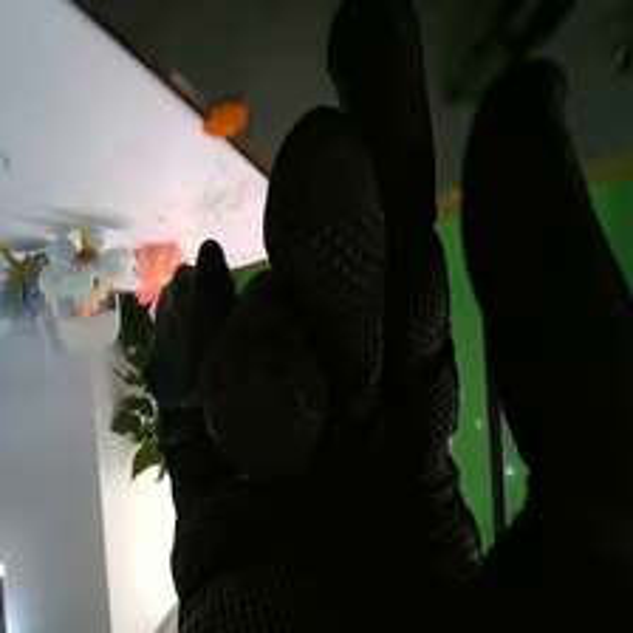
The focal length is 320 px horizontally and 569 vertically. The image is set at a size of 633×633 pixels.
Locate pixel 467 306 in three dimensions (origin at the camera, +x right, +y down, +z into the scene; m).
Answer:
(0.589, -0.017, 1.265)

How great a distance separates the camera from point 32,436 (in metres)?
2.558

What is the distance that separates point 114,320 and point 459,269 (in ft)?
8.194

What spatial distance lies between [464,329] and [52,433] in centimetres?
304.6

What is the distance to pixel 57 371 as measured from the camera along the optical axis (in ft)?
8.262

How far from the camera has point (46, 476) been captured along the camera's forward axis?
8.377 ft

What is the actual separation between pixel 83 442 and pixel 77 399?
0.195 m

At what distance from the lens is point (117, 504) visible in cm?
263.3

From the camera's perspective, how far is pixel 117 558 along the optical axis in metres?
2.621

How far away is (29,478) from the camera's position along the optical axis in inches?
101.22

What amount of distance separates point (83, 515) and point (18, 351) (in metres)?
0.911

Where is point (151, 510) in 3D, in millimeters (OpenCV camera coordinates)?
(-1558, 1020, 2936)

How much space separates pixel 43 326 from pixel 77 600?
1.271m

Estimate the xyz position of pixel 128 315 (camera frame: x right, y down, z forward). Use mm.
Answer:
(-1595, 4, 2652)

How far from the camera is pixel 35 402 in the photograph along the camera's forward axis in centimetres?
254.5

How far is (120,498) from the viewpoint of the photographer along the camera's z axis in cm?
266.2

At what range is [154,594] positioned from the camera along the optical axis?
116.06 inches
